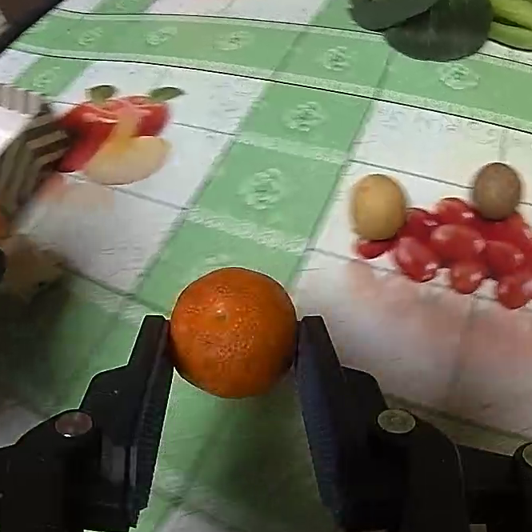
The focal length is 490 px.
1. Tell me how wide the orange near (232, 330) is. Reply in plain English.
The orange near (232, 330) is roughly 2.8 cm across.
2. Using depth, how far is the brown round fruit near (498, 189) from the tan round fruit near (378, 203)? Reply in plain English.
Going straight from the brown round fruit near (498, 189) to the tan round fruit near (378, 203) covers 4.8 cm.
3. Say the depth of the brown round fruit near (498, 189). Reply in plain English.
The estimated depth of the brown round fruit near (498, 189) from the camera is 16.5 cm.
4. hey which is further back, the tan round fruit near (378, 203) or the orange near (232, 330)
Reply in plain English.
In terms of distance to the camera, between the tan round fruit near (378, 203) and the orange near (232, 330) the larger belongs to the tan round fruit.
